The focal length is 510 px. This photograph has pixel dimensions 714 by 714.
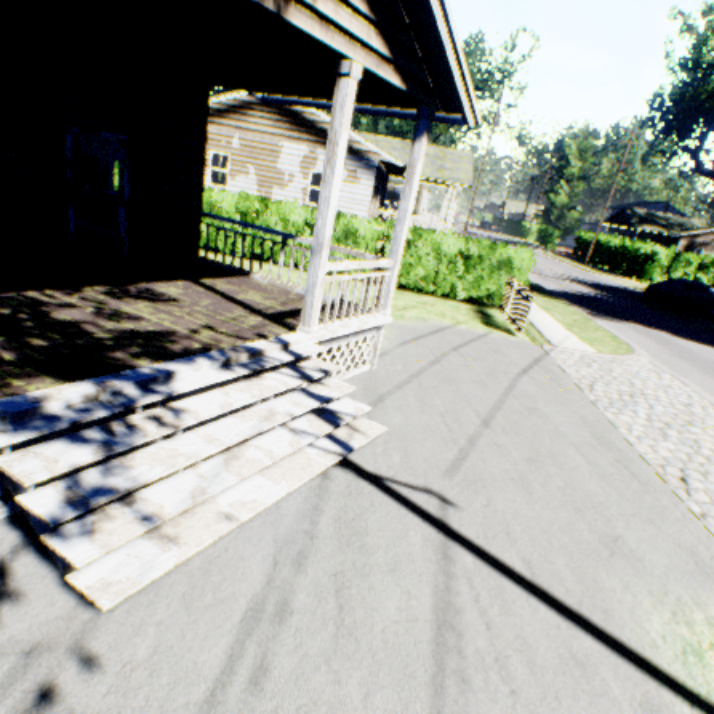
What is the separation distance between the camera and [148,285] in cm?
893

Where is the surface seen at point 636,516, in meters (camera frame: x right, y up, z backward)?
(3.54, -2.06, -6.52)

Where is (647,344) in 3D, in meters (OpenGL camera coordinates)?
(9.99, 0.29, -18.45)

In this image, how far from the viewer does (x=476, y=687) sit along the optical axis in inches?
140

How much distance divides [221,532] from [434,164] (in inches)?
1408

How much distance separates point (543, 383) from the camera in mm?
11474

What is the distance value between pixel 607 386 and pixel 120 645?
37.9 ft

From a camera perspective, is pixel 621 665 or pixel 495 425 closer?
pixel 621 665

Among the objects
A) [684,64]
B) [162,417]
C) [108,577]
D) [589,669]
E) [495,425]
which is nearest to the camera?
[108,577]

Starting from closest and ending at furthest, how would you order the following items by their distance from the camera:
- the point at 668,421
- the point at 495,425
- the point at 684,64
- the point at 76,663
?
the point at 76,663, the point at 495,425, the point at 668,421, the point at 684,64

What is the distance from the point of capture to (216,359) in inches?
232

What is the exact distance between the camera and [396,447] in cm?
706

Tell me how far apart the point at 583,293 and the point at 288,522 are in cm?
2878

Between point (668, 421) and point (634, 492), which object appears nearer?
point (634, 492)

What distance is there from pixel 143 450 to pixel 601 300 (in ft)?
93.4

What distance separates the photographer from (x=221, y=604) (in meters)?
3.79

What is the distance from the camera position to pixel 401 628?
12.9 ft

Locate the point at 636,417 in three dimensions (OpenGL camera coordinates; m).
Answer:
(5.48, -1.25, -10.34)

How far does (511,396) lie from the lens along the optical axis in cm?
1020

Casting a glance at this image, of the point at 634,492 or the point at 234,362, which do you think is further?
the point at 634,492

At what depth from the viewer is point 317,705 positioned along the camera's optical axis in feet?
10.3

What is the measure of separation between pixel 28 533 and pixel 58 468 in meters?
0.87

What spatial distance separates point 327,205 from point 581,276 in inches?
1524
